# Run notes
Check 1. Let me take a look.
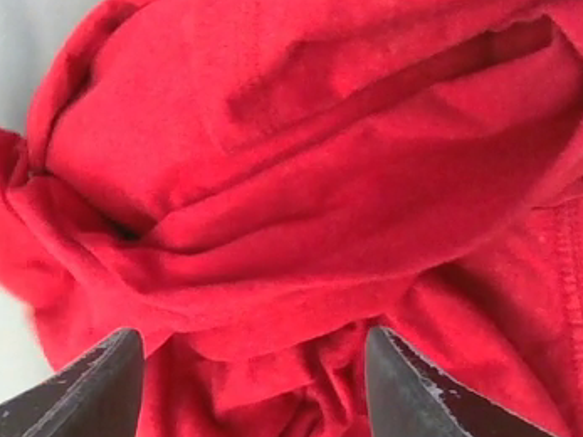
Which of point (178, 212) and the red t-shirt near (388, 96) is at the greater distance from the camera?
point (178, 212)
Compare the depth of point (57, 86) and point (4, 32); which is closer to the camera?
Looks like point (57, 86).
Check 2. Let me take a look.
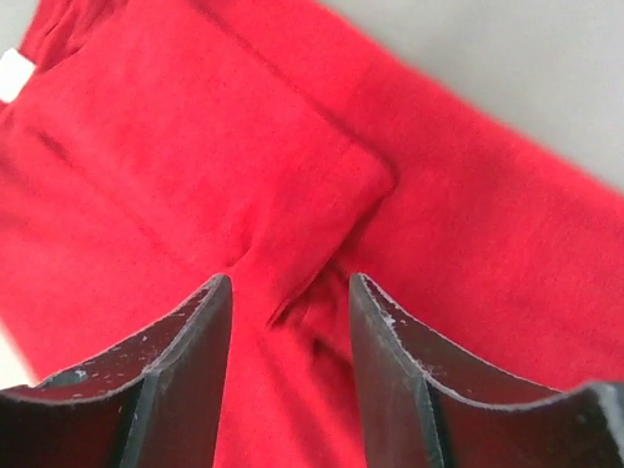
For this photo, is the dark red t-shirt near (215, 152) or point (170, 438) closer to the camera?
It looks like point (170, 438) is nearer.
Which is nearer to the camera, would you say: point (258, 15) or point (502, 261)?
Point (502, 261) is closest.
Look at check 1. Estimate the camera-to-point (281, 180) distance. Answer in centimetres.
Around 25.2 cm.
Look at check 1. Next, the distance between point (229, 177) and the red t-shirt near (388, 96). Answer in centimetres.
About 7.1 cm.
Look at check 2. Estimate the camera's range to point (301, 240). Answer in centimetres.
Roughly 20.3 cm from the viewpoint.
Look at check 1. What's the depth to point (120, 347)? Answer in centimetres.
12.6 cm.
